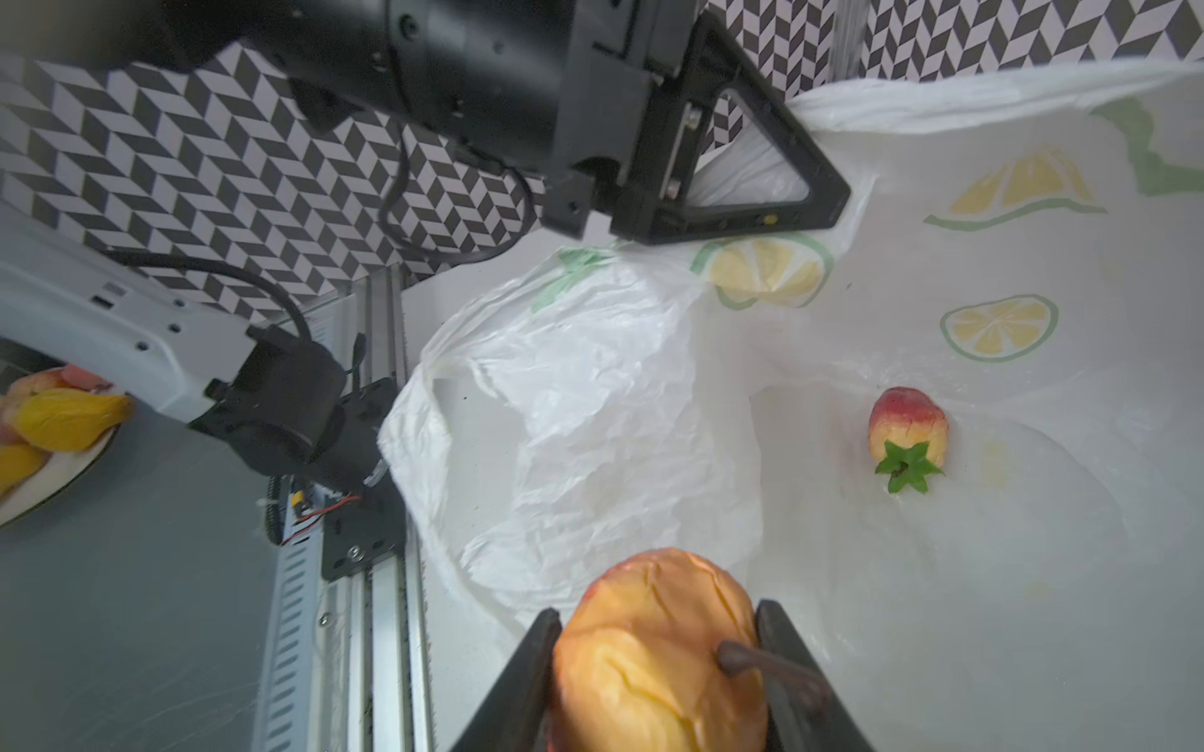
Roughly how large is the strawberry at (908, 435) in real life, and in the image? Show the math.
Actual size ≈ 6.7 cm
Edges: (907, 484), (910, 388)
Size in the image = sqrt((910 - 907)^2 + (484 - 388)^2) = 96 px
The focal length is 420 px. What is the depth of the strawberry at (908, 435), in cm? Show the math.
Depth = focal length * actual size / size in the image = 420 * 6.7 / 96 = 29.3 cm
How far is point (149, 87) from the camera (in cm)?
40.0
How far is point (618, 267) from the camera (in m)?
0.152
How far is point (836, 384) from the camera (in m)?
0.357
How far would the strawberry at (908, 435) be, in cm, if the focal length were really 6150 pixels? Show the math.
Depth = focal length * actual size / size in the image = 6150 * 6.7 / 96 = 429.2 cm
